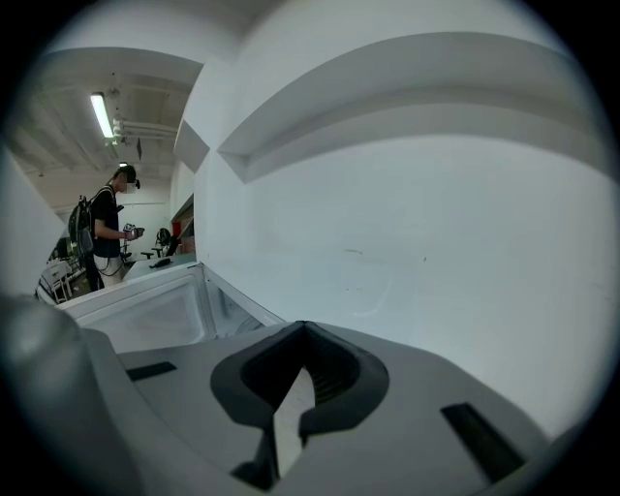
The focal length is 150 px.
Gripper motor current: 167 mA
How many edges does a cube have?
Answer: Twelve edges
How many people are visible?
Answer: One
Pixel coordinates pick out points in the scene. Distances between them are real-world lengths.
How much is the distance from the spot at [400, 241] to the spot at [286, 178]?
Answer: 43.1 cm
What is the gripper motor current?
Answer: The gripper motor current is 167 mA.
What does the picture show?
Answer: A fisheye view past a grey gripper shows a white wall or panel on the right and, on the left, a person wearing a backpack and holding something.
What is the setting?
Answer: An indoor room with white walls
